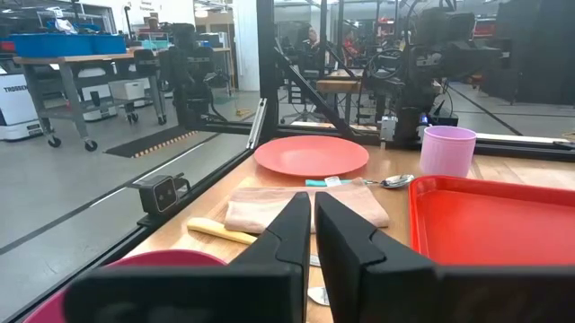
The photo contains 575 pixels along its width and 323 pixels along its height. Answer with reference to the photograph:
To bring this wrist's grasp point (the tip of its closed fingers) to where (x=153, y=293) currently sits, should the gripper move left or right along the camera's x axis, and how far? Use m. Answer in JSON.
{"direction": "left", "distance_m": 0.027}

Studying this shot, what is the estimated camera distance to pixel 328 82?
210.8cm

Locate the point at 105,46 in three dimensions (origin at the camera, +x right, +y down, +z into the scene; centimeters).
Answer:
(-159.6, -101.0, 253.7)

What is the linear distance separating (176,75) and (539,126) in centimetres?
446.1

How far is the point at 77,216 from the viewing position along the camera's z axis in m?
1.849

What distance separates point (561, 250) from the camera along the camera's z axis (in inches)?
13.88

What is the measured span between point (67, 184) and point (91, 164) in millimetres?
398

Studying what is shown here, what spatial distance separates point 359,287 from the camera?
65mm

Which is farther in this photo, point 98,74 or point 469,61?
point 98,74

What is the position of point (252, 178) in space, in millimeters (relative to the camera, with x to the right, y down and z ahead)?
(-68, 35, 563)

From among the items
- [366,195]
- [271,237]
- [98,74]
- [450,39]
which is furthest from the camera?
[98,74]

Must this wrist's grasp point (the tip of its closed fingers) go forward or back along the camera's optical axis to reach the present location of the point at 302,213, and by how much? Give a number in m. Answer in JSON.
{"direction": "back", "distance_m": 0.025}

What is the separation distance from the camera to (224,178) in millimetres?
567

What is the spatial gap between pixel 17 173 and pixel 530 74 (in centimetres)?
648.1

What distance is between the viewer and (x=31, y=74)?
118.66 inches

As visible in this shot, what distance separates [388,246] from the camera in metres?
0.066

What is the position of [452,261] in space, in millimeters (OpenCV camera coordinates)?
(194, 118, 338)

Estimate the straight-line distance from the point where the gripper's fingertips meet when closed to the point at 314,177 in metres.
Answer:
0.440

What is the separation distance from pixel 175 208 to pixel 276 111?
0.438m

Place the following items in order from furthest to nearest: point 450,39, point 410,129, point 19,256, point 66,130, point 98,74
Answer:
point 66,130 → point 98,74 → point 19,256 → point 410,129 → point 450,39

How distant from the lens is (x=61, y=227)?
1732mm

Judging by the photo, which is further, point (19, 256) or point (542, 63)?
point (542, 63)

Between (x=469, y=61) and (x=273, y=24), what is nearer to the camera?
(x=469, y=61)

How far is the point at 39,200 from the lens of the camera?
6.726ft

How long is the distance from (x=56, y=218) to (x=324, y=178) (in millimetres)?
2025

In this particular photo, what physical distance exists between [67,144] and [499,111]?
5.742m

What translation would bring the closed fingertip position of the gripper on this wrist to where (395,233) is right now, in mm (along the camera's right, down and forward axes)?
(138, 81, 287)
